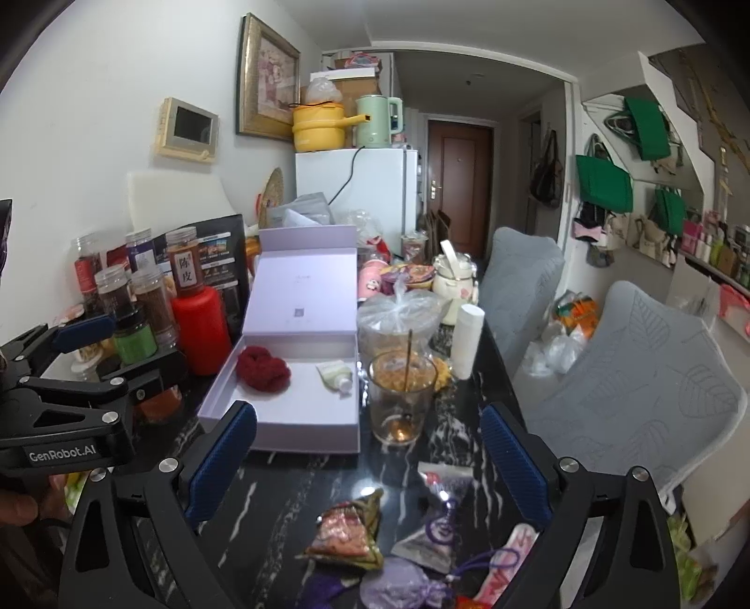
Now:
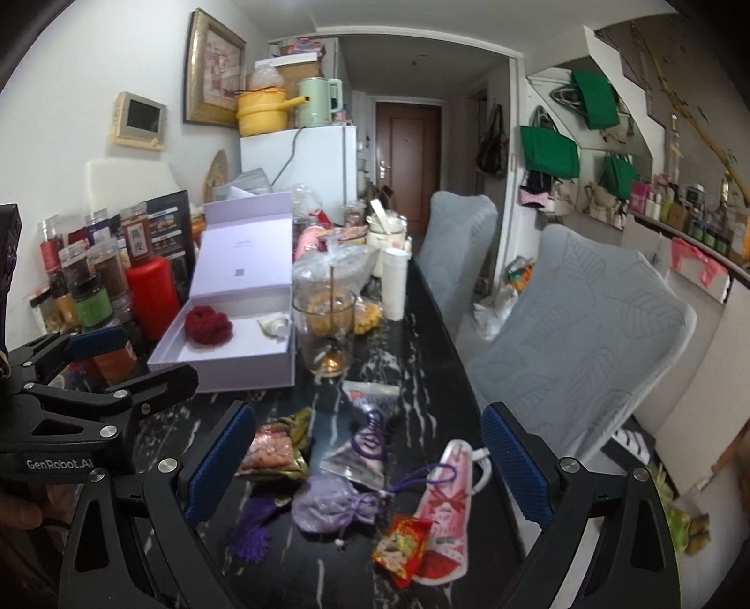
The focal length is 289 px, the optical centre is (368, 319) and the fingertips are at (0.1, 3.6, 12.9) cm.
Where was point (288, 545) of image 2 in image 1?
out of view
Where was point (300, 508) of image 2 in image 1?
[370, 592]
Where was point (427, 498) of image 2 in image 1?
[489, 581]
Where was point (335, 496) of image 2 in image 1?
[408, 585]
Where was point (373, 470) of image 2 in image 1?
[443, 554]
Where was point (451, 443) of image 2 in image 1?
[516, 528]
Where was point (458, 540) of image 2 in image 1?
out of view
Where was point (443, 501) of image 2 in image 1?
[504, 584]
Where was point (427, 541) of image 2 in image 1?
out of view
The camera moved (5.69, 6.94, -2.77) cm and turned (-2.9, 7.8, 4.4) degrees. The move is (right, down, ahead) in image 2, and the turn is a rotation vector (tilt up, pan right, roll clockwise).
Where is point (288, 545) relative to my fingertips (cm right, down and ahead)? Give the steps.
Match in image 1: out of view, so can't triangulate
Estimated depth ~ 19.9 cm
Right of the camera ~ -7.5 cm
Down from the camera ~ 20.8 cm
From the fingertips = (right, down, depth) - fingertips = (-7.5, 20.8, 19.9) - (0.1, 3.6, 12.9) = (-7.6, 17.2, 7.0) cm
Between the fingers? no
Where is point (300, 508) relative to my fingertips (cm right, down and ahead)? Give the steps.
Match in image 1: (370, 592)
Lens distortion: too large to triangulate
Estimated depth ~ 21.5 cm
Right of the camera ~ -6.2 cm
Down from the camera ~ 16.9 cm
From the fingertips = (right, down, depth) - fingertips = (-6.2, 16.9, 21.5) - (0.1, 3.6, 12.9) = (-6.3, 13.3, 8.6) cm
Between the fingers? no
